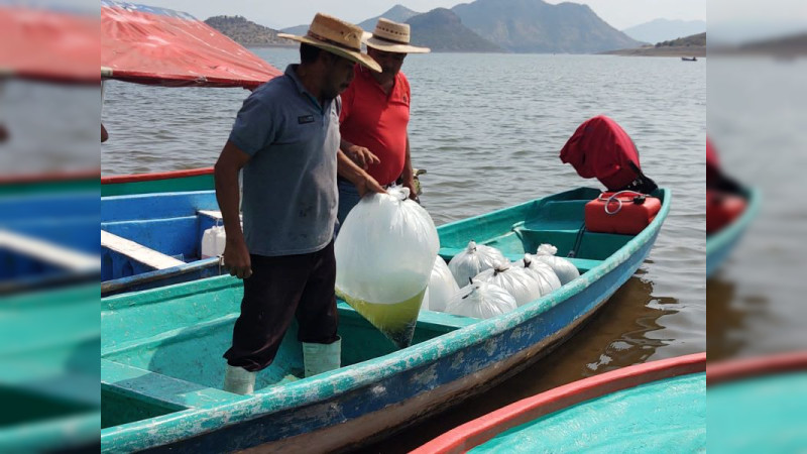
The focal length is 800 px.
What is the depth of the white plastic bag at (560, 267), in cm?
552.3
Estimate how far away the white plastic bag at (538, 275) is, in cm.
522.7
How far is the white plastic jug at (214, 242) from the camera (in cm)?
653.9
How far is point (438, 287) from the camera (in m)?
4.906
